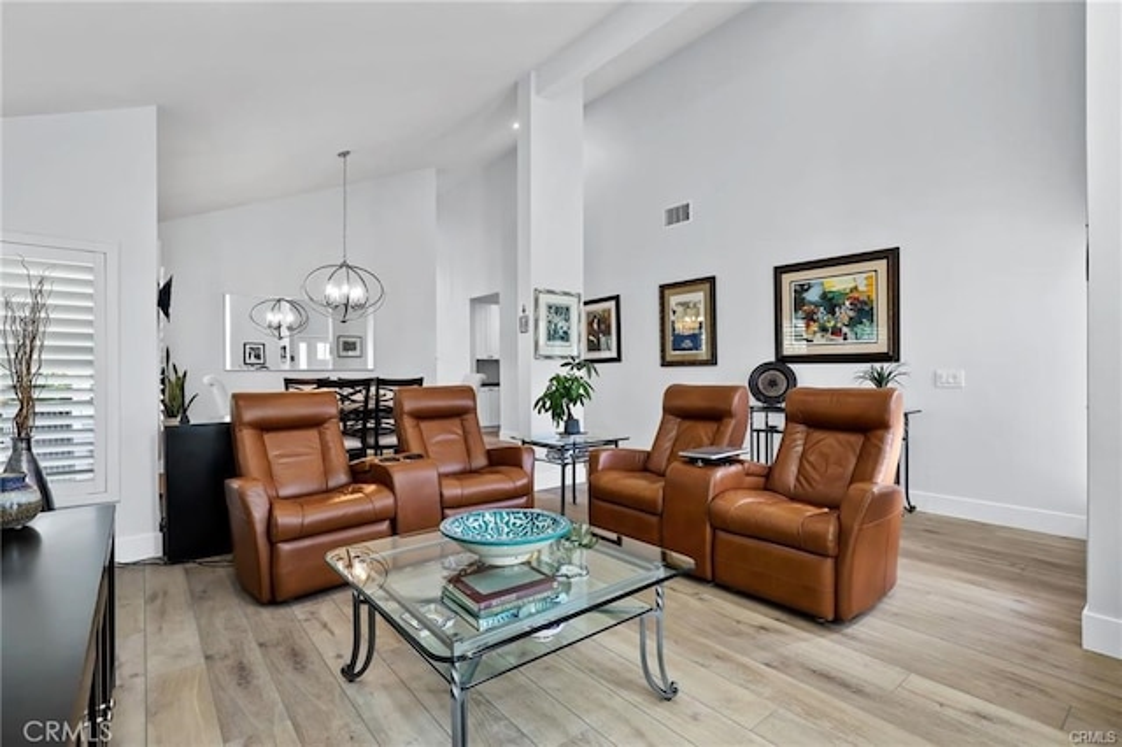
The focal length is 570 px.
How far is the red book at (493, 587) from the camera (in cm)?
181.5
